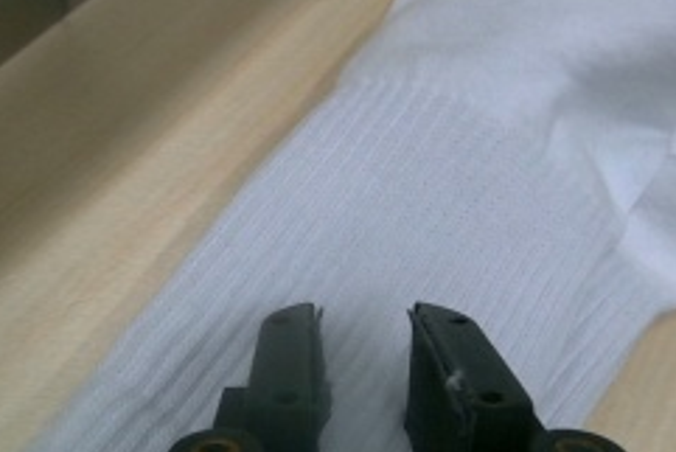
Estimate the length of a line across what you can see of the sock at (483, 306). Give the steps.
Real size ≈ 7.5 cm
Edges: (285, 144), (596, 398)
Apparent size = √((596 - 285)² + (398 - 144)²) = 402 px
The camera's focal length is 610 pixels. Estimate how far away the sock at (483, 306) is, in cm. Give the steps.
Depth = focal length · real size / apparent size = 610 · 7.5 / 402 = 11.4 cm
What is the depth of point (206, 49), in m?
0.14
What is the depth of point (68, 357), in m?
0.11
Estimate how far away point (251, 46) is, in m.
0.14
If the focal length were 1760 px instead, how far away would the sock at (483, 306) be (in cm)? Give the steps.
Depth = focal length · real size / apparent size = 1760 · 7.5 / 402 = 32.8 cm
